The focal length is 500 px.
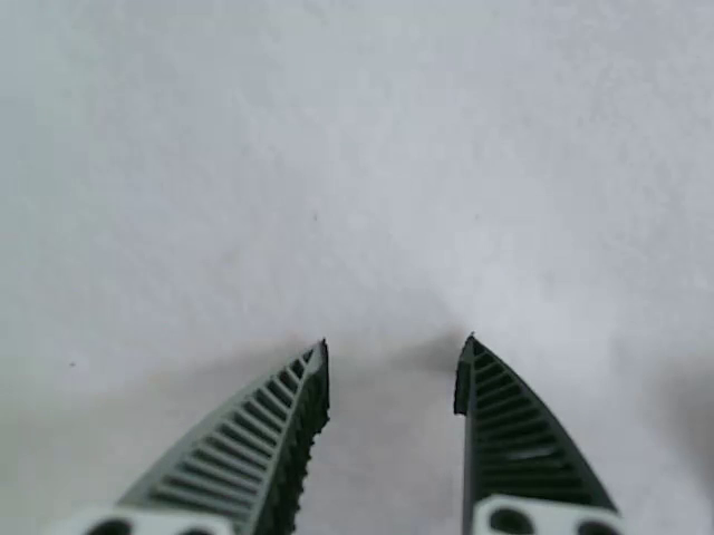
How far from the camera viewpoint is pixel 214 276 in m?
0.136

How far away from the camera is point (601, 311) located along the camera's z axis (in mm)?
141

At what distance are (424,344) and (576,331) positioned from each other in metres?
0.043

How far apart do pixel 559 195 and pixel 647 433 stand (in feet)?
0.234

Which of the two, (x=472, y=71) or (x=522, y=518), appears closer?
(x=522, y=518)

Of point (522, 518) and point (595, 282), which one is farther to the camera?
point (595, 282)

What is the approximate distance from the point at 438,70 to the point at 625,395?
104 mm

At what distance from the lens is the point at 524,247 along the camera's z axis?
140 mm

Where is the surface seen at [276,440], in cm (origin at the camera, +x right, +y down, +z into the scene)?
(-1.4, 3.0, 8.9)

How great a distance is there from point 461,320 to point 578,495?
2.57 inches

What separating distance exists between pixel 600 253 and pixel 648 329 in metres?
0.025

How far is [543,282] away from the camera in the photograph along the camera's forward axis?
0.140 metres

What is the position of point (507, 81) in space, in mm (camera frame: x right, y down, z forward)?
(41, -51, 139)

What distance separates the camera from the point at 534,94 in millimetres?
139

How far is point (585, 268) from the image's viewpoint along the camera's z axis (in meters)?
0.141

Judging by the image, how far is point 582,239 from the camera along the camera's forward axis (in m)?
0.140

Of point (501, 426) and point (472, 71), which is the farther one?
point (472, 71)

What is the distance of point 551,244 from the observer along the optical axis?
0.459 feet

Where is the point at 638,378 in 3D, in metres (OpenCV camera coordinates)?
(0.079, 0.031, 0.142)

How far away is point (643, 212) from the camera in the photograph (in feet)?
0.464

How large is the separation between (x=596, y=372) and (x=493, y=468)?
2.82 inches
